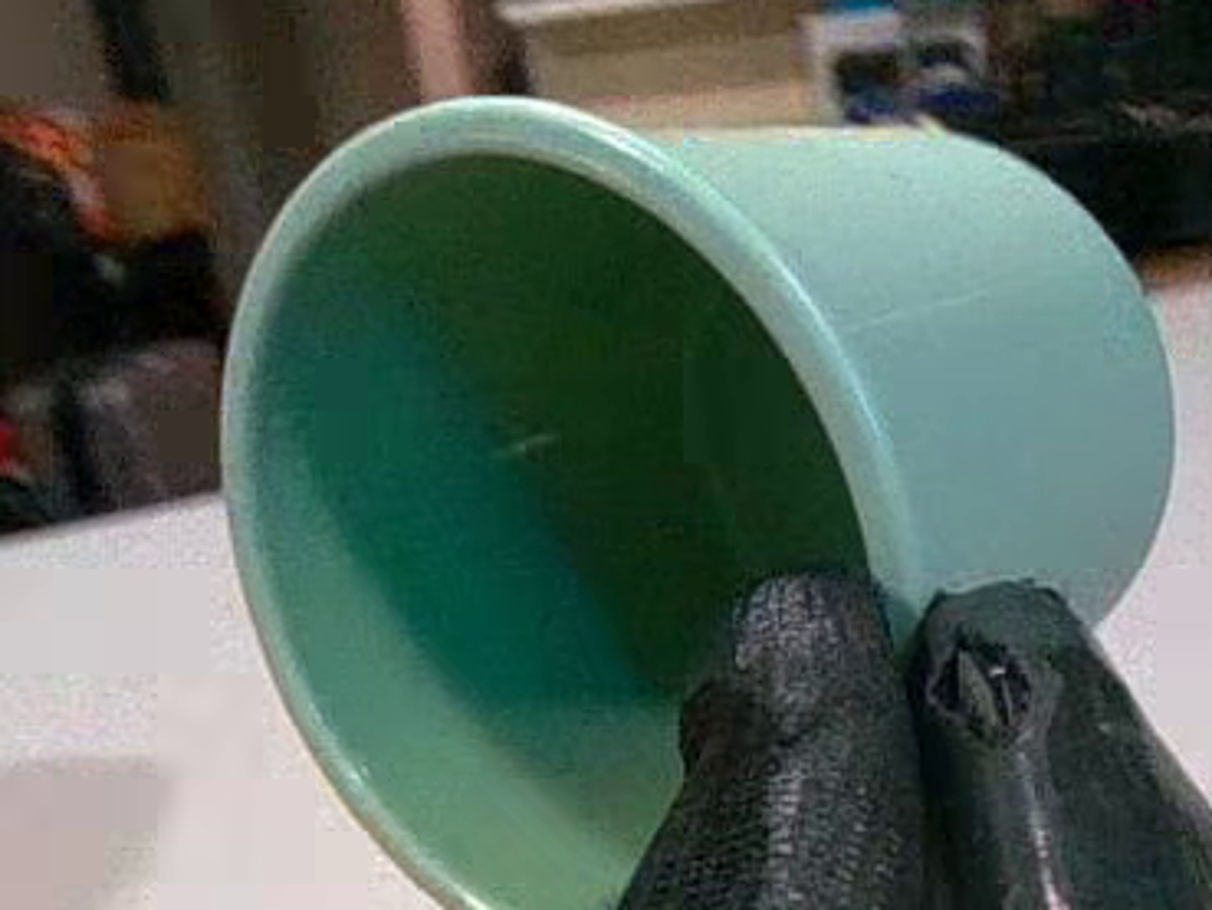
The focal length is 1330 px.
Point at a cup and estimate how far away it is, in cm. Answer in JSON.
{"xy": [573, 376], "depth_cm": 16.5}
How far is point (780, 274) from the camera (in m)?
0.098
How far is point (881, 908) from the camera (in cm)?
6.3
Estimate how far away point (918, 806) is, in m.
0.071
